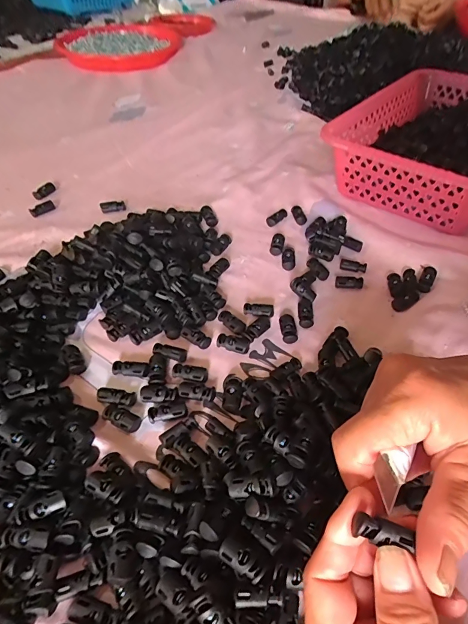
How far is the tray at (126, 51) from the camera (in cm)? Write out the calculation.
Edges: (54, 46), (182, 46)
True size ~ 28.0 cm
Size in pixels = 182 - 54 = 128 px
Focal length ~ 380 px
Depth = focal length * true size / size in pixels = 380 * 28.0 / 128 = 83.1 cm
